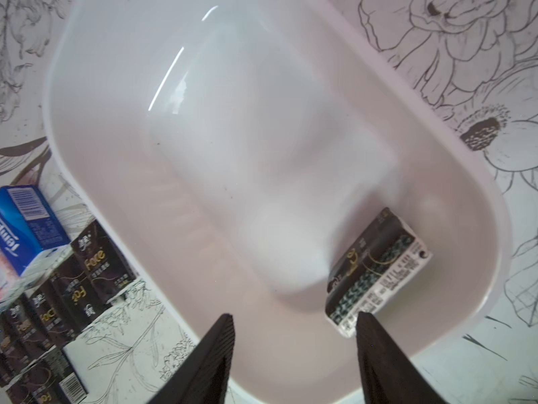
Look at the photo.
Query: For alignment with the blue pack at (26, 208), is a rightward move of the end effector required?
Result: no
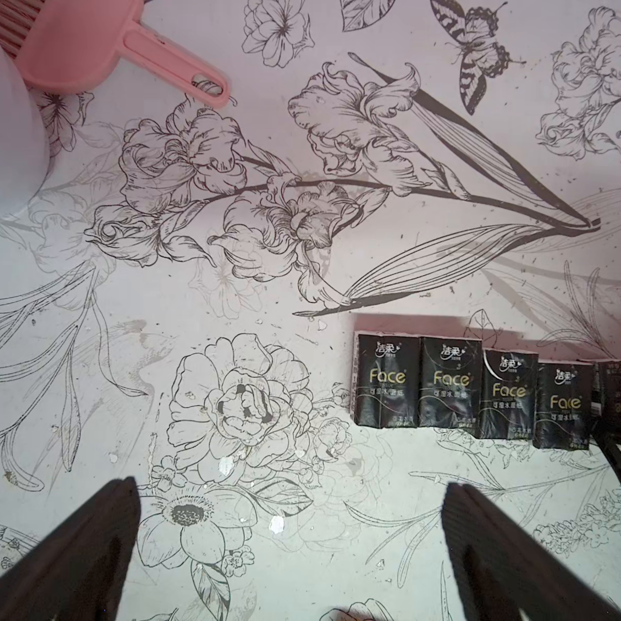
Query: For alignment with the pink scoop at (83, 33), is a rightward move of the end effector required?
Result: no
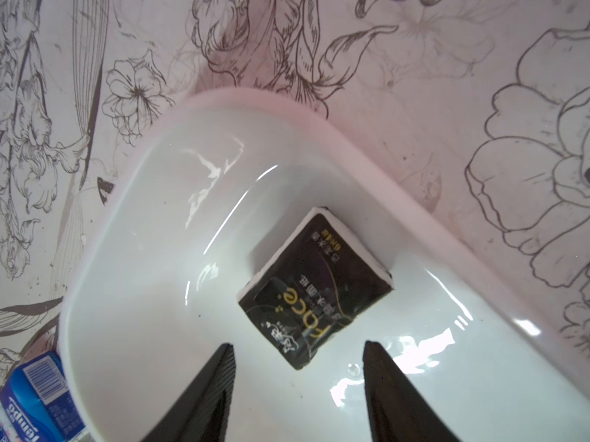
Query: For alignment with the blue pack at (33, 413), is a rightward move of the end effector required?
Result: no
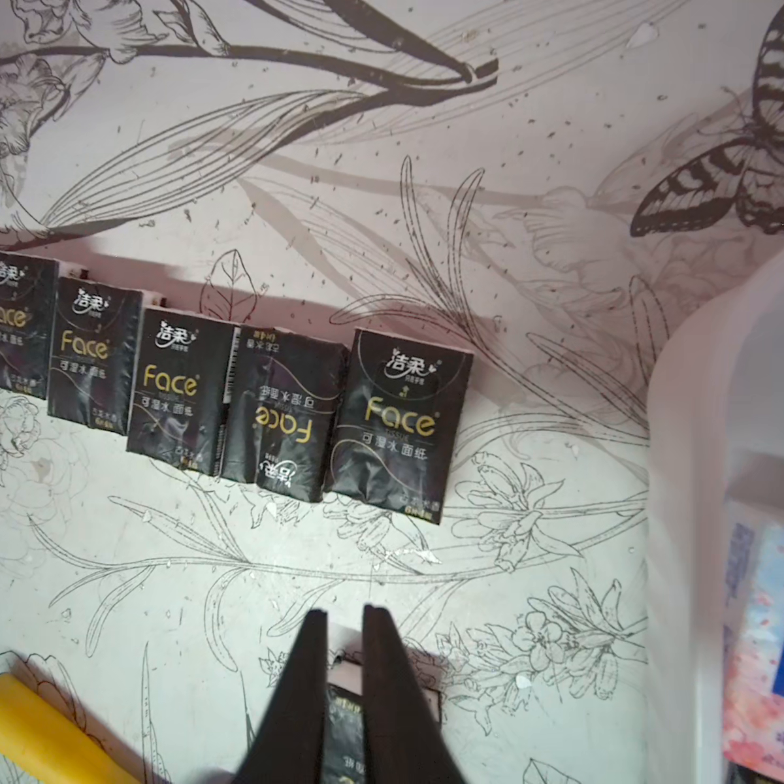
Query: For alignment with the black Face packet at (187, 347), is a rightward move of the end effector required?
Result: no
